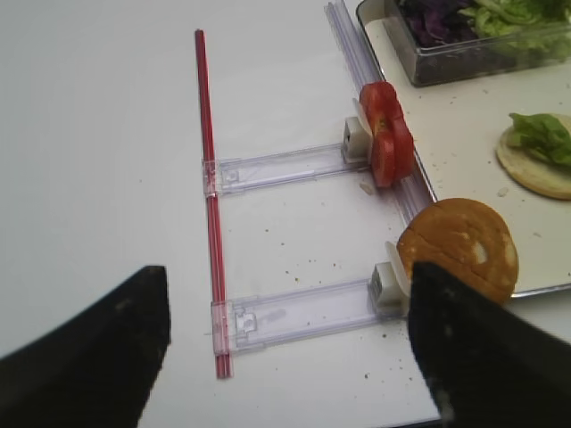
**Question:** Quick check: is the red strip on the right side of the gripper? Answer yes or no.
**Answer:** No

**Question:** The red strip stays where it is. Does the red tomato slice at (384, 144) need to be moved left or right to reach it?
**Answer:** left

**Question:** In screen terms, is the red tomato slice up or down from the red strip?
**Answer:** up

